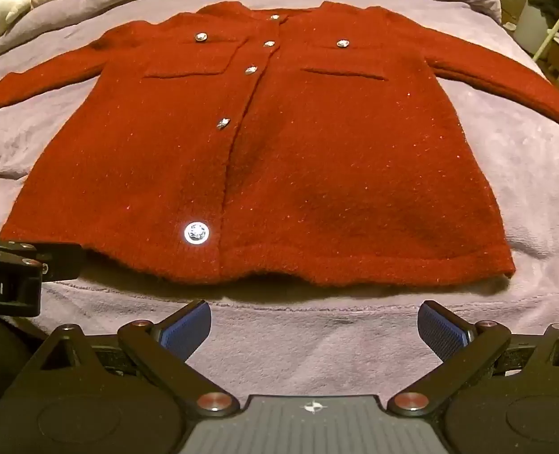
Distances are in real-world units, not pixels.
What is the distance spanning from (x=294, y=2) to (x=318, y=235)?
0.61m

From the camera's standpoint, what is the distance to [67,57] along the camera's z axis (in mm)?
509

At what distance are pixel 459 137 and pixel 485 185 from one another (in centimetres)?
6.2

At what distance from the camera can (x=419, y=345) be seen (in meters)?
0.22

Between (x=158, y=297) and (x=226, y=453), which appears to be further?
(x=158, y=297)

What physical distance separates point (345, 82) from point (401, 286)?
249 millimetres

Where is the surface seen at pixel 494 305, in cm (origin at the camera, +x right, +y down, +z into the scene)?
(17.2, 6.5, 22.3)

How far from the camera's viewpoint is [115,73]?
15.61 inches

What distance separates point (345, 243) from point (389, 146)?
0.11 m

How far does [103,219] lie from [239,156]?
138 mm

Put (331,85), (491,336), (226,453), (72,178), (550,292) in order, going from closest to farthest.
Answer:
(226,453)
(491,336)
(550,292)
(72,178)
(331,85)

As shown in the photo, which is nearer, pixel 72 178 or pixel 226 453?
pixel 226 453

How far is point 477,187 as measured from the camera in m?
0.26

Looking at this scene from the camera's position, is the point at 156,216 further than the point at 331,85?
No

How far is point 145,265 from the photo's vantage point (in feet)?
0.79

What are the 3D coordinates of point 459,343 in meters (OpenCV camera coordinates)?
(0.052, 0.035, 0.083)

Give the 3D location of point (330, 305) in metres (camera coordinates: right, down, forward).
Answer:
(0.038, 0.058, 0.243)

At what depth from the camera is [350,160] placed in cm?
28.8

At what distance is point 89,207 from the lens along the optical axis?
0.932 ft

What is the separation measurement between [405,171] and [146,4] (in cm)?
82.5

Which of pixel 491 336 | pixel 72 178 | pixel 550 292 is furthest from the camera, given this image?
pixel 72 178

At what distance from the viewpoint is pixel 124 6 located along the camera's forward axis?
702 mm

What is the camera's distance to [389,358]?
0.22m
